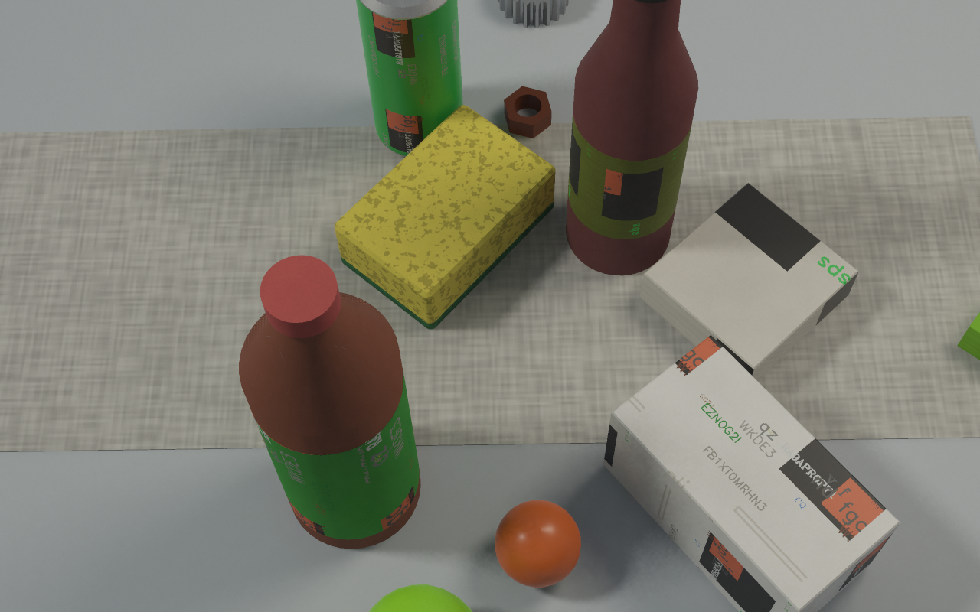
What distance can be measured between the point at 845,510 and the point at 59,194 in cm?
47.9

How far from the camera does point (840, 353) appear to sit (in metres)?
0.757

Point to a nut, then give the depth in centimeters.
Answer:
[524, 102], 83.2 centimeters

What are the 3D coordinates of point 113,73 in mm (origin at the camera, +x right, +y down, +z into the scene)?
(-232, -143, 856)

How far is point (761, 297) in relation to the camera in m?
0.742

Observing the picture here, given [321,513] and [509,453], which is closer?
[321,513]

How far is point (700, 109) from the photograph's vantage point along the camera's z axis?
2.745 ft

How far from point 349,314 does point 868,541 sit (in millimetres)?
263

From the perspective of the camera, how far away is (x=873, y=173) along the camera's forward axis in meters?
0.812

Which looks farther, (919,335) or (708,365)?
(919,335)

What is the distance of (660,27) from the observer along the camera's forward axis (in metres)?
0.616

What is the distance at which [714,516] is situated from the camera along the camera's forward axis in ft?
2.107

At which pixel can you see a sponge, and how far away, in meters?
(445, 216), 0.756 meters

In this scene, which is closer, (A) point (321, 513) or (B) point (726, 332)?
(A) point (321, 513)

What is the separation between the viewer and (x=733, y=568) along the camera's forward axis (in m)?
0.658

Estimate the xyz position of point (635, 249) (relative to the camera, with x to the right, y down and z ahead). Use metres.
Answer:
(0.080, -0.031, 0.758)

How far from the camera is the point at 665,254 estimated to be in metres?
0.788

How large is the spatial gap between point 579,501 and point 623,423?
0.074 meters

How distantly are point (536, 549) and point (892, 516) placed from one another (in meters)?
0.167
